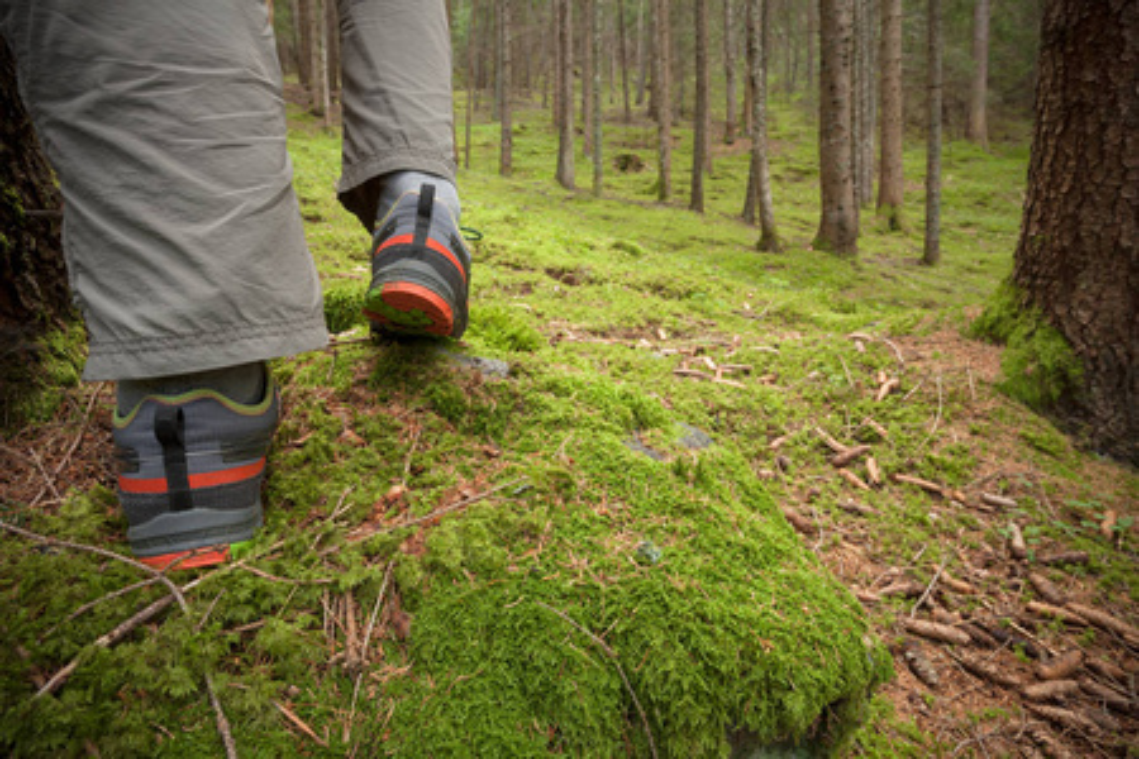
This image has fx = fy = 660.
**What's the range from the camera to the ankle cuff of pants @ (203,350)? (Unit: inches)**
16.6

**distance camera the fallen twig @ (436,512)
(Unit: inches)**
18.3

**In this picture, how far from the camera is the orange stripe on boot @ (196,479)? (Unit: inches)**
16.7

